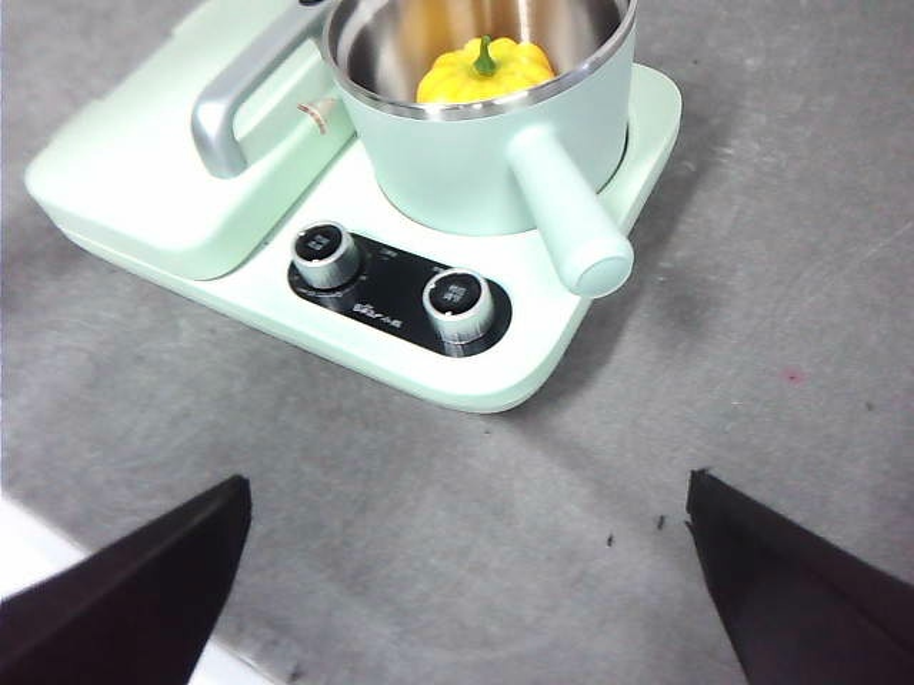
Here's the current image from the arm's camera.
Find the left/right offset of the steel pot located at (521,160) relative to the tips of the gripper.
24 mm to the right
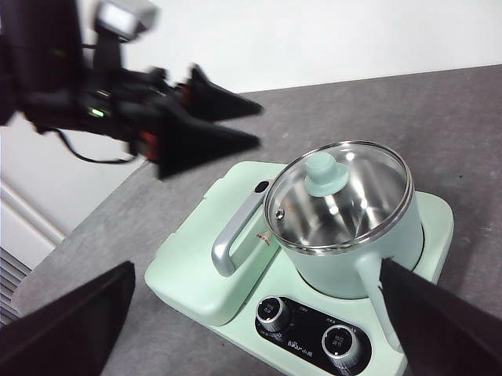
Find the left/right offset of the lid located at (339,197) relative to the tips of the gripper.
83 mm to the right
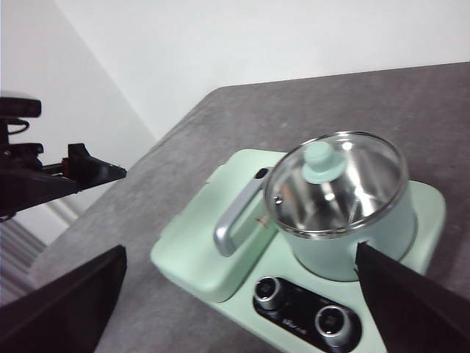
Find the left/right offset of the lid relative to the tips of the gripper.
106 mm to the right
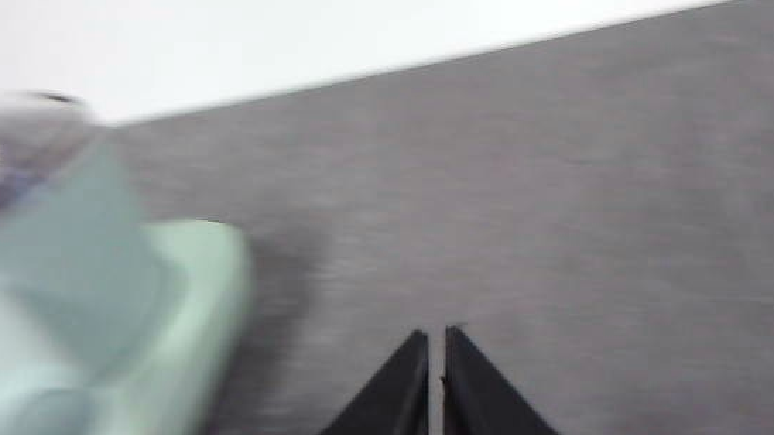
Find the left/right offset of the lid relative to the tips of the gripper.
175 mm to the left
